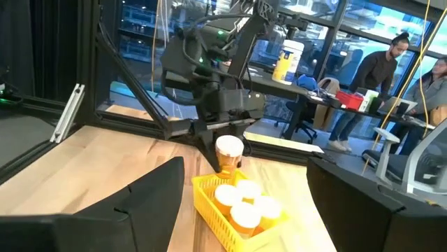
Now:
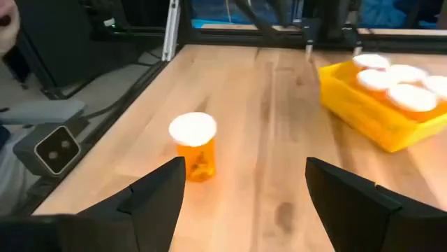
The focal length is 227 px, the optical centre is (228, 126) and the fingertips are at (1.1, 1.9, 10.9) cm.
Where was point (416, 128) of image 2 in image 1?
[244, 243]
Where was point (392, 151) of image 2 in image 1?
out of view
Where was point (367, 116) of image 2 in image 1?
[219, 225]
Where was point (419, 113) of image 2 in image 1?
[249, 229]
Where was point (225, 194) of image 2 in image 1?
out of view
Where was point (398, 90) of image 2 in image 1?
[238, 208]
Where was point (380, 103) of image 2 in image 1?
[225, 217]
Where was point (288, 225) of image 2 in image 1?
out of view
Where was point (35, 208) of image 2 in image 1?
out of view
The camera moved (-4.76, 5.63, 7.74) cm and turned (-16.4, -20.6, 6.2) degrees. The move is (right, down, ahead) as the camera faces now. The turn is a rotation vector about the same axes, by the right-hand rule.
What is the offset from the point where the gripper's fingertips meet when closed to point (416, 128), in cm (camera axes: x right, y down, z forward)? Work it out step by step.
Same point in image 1: (244, 243)
Lens distortion: small
With the camera's turn undone = (244, 243) rotated by (16.4, 20.6, -6.2) degrees = (336, 170)
Parallax in x = 336 − 416 = -80 px
Pixels from centre = 336 − 228 = 108 px
Depth = (focal length × move right − pixels from centre × move ahead) / parallax = (227 × (-4.76) − 108 × 7.74) / (-80) = (-1080.52 − 835.92) / (-80) = -1916.44 / (-80) = 24.0 cm
Right of the camera ≈ 20.2 cm
Down from the camera ≈ 0.2 cm
From the fingertips = (right, down, depth) − fingertips = (20.2, 0.2, 24.0) − (1.1, 1.9, 10.9) = (19.1, -1.7, 13.1) cm
If I closed now, would that point be between the fingertips? no
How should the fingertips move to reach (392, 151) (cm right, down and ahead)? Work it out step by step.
Same point in image 1: out of view, so can't triangulate
Depth by eye ≈ 26.5 cm
Right of the camera ≈ 19.4 cm
Down from the camera ≈ 3.0 cm
From the fingertips = (right, down, depth) − fingertips = (19.4, 3.0, 26.5) − (1.1, 1.9, 10.9) = (18.3, 1.1, 15.6) cm
If I closed now, would that point be between the fingertips? no
